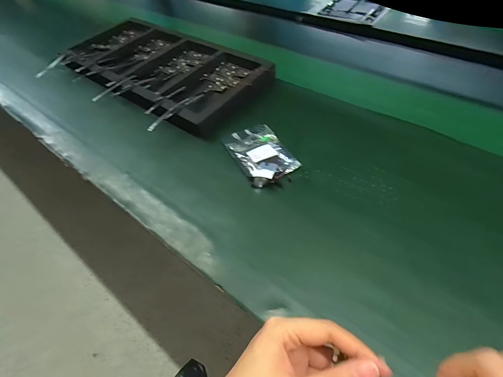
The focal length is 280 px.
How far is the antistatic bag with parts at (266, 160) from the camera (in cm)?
43.5
